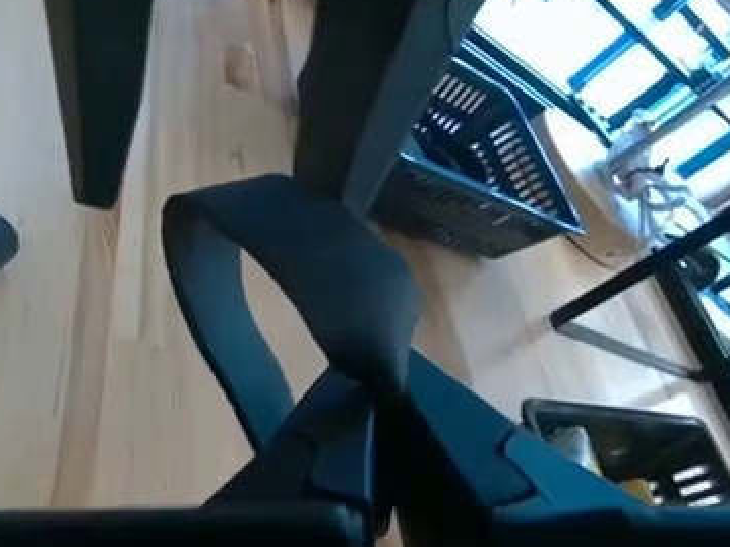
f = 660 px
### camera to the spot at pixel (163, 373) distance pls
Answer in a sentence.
I'd estimate 199 millimetres.

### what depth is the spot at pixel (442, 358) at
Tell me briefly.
Somewhere near 308 millimetres.

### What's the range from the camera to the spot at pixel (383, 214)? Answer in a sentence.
I'd say 318 millimetres.

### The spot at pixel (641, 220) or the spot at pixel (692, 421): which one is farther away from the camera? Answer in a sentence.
I think the spot at pixel (641, 220).

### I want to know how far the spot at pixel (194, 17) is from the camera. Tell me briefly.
Roughly 323 millimetres from the viewpoint.

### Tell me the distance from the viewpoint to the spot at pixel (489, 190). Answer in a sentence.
Its depth is about 313 millimetres.

